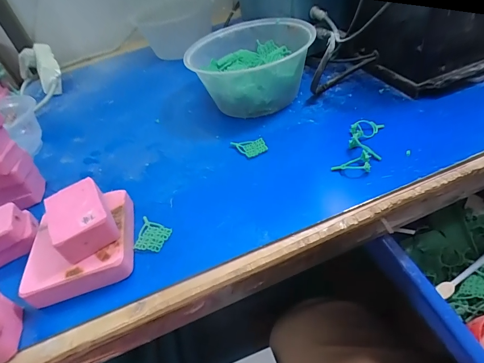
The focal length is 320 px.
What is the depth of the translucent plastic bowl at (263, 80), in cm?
44.3
